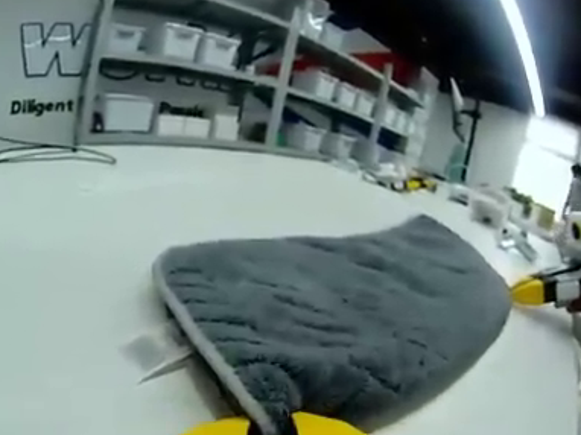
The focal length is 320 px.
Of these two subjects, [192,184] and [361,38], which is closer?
[192,184]

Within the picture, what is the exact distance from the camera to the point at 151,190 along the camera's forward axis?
0.451m

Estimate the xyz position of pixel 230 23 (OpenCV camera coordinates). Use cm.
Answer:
(-49.9, -179.9, 253.3)

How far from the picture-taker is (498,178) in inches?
196.51

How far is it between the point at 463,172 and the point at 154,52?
7.467 feet

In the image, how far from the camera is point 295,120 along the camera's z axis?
374.9cm

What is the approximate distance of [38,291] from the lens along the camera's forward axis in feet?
0.528

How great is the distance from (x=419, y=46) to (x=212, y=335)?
5216 mm

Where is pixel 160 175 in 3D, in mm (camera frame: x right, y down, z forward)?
(-240, -85, 569)

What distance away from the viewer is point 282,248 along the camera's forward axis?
24.7cm

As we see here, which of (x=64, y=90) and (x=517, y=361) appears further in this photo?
(x=64, y=90)

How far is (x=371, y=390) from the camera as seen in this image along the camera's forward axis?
0.126 m

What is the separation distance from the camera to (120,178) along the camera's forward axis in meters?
0.496

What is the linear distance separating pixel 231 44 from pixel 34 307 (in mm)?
2455

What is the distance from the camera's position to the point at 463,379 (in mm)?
170

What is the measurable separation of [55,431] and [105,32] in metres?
2.184
